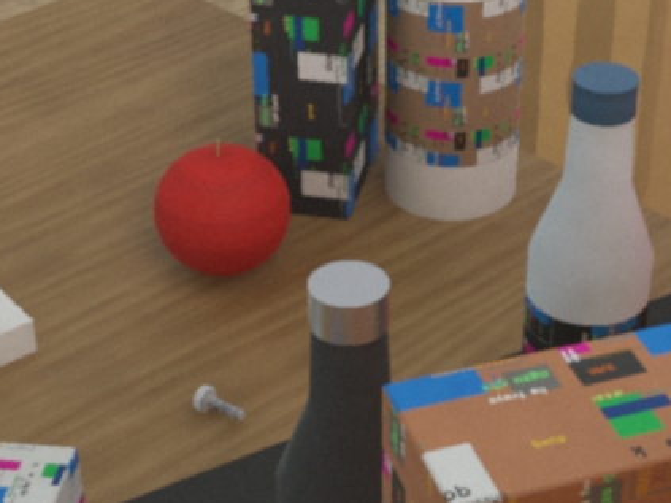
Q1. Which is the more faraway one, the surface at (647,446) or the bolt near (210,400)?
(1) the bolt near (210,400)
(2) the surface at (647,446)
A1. 1

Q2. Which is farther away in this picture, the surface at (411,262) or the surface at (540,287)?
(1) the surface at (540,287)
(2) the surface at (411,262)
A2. 2

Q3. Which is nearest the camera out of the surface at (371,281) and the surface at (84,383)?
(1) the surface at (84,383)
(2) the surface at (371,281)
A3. 2

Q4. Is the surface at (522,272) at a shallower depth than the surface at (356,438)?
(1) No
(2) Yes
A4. 1

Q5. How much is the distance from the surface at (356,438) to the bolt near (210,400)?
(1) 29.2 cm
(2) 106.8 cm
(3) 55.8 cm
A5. 1

